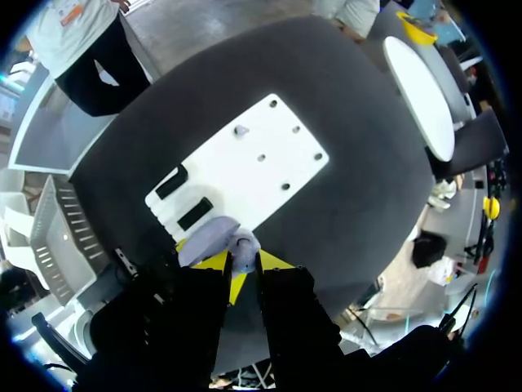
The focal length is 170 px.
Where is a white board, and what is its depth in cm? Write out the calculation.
Pixel: (241, 171)
Endpoints: (206, 142), (268, 217)
Size in the image = sqrt((268 - 206)**2 + (217 - 142)**2) = 97 px
Actual size ~ 15.7 cm
Depth = focal length * actual size / size in the image = 170 * 15.7 / 97 = 27.5 cm
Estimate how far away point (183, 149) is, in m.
0.268
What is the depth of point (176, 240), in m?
0.261
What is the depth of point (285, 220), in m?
0.280
